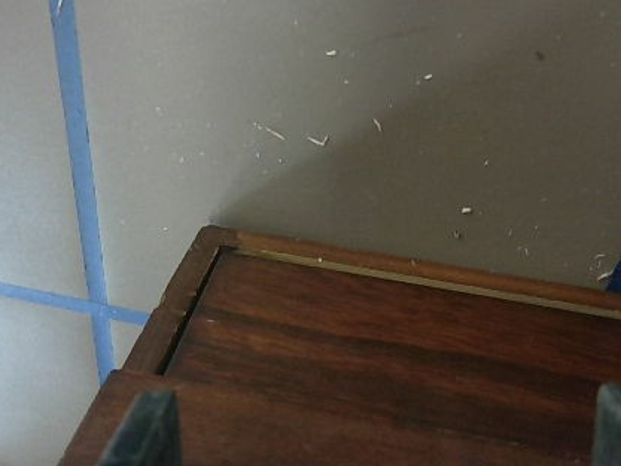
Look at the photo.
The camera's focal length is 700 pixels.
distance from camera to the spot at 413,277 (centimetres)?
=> ~29.3 centimetres
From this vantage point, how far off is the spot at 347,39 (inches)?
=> ~9.8 inches
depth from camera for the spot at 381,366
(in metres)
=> ~0.256 metres
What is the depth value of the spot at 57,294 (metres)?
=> ~0.364 metres
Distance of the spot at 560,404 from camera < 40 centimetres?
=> yes
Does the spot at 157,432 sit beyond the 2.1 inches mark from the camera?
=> yes
